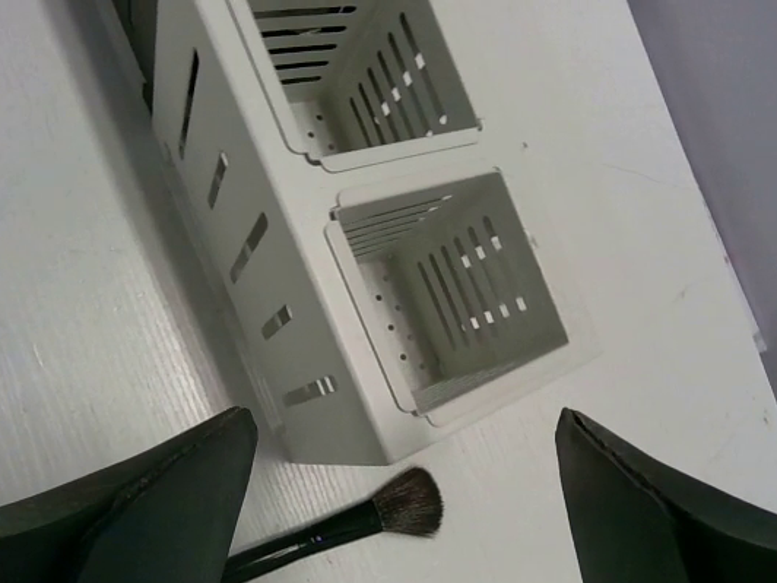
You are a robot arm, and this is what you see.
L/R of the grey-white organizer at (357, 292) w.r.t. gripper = left
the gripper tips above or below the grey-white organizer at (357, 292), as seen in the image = below
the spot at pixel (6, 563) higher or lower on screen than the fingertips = lower
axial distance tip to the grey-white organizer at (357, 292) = 5.3 centimetres
